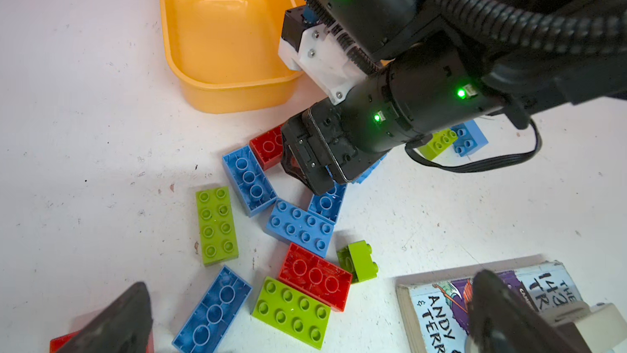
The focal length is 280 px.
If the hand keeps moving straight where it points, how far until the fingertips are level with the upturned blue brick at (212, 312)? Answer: The remaining forward travel before the fingers are even with the upturned blue brick at (212, 312) is 8.8 centimeters.
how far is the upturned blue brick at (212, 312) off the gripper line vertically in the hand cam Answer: Looking through the wrist camera, the vertical separation between the gripper's forward line and the upturned blue brick at (212, 312) is 13.7 centimeters down.
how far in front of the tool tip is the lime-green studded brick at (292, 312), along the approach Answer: To be level with the lime-green studded brick at (292, 312), the gripper must still advance 9.3 centimeters.
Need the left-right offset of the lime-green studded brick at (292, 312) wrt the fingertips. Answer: The lateral offset of the lime-green studded brick at (292, 312) from the gripper fingertips is 0.5 centimeters to the right.
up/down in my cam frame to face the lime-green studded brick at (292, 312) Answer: To point right at the lime-green studded brick at (292, 312), the image-frame shift for the gripper is down.
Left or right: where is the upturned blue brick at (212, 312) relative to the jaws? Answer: Horizontally, the upturned blue brick at (212, 312) is offset from the gripper to the left.
